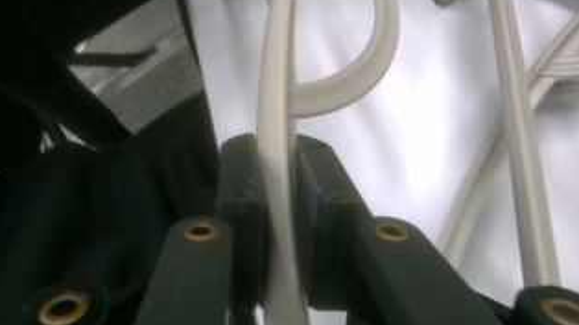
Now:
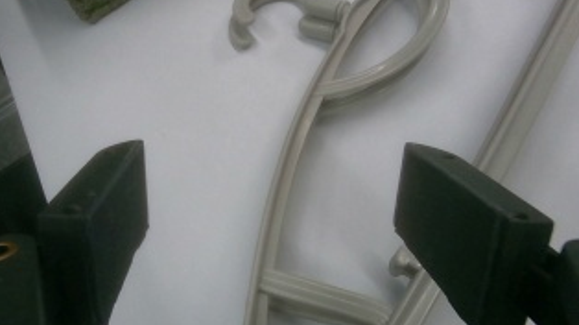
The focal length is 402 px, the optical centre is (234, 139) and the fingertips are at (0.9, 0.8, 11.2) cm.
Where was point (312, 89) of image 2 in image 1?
[542, 66]
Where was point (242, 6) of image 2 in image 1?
out of view
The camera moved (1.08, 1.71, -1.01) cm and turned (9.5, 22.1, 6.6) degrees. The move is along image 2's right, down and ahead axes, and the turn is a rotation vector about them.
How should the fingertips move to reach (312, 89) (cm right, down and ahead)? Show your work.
In image 1: (542, 66)
Lens distortion: small
With the camera's turn undone = (542, 66) rotated by (-9.5, -22.1, -6.6) degrees = (337, 120)
Disparity in y = 120 - 89 = 31 px
Pixels from centre = 120 - 139 = -19 px
Depth = (focal length * move down - pixels from centre * move ahead) / disparity = (402 * 1.71 - (-19) * (-1.01)) / 31 = (687.42 - 19.19) / 31 = 668.23 / 31 = 21.6 cm
Right of the camera = (x - centre x) * depth / focal length = (312 - 234) * 21.6 / 402 = 4.2 cm
Down from the camera = (y - centre y) * depth / focal length = (89 - 139) * 21.6 / 402 = -2.7 cm
Offset = (right, down, depth) - fingertips = (4.2, -2.7, 21.6) - (0.9, 0.8, 11.2) = (3.3, -3.5, 10.4) cm
If I closed now, would that point be between the fingertips? no
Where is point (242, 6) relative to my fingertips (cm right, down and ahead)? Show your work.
In image 1: out of view, so can't triangulate
Estimated depth ~ 26.7 cm
Right of the camera = (x - centre x) * depth / focal length = (242 - 234) * 26.7 / 402 = 0.5 cm
Down from the camera = (y - centre y) * depth / focal length = (6 - 139) * 26.7 / 402 = -8.8 cm
Offset = (right, down, depth) - fingertips = (0.5, -8.8, 26.7) - (0.9, 0.8, 11.2) = (-0.4, -9.6, 15.5) cm
If I closed now, would that point be between the fingertips? no
